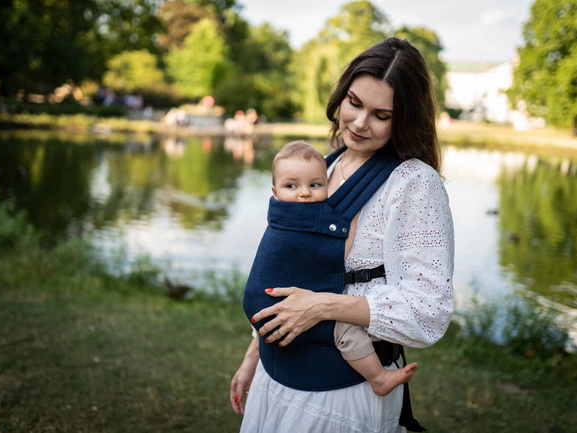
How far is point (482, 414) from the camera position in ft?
13.4

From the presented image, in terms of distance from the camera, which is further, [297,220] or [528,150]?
[528,150]

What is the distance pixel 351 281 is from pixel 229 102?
44136 millimetres

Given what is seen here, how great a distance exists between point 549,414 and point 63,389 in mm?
3134

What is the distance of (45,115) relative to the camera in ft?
113

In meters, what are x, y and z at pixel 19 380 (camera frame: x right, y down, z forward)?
(-1.66, 1.01, 3.80)

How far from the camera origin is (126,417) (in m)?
3.61

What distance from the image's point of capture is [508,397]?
4400mm

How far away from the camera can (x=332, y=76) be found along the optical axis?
2270mm

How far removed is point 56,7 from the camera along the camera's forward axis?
1767cm

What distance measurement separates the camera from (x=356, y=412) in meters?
1.80

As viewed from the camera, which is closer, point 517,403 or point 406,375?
point 406,375

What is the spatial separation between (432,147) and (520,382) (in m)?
3.59

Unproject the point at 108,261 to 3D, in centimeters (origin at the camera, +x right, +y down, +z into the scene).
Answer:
(-238, 60, 817)

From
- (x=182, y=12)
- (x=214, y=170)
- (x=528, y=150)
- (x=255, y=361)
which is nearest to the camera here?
(x=255, y=361)

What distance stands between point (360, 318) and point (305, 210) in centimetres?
34

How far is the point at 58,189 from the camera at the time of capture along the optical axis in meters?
14.8

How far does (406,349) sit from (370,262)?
4.11 m

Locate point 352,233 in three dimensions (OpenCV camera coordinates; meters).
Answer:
(0.19, 0.05, 1.80)

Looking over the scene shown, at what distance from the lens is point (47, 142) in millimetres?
25319

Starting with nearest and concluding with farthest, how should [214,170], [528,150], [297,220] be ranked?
[297,220]
[214,170]
[528,150]

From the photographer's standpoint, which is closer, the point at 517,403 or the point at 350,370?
the point at 350,370

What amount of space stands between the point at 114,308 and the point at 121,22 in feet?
146
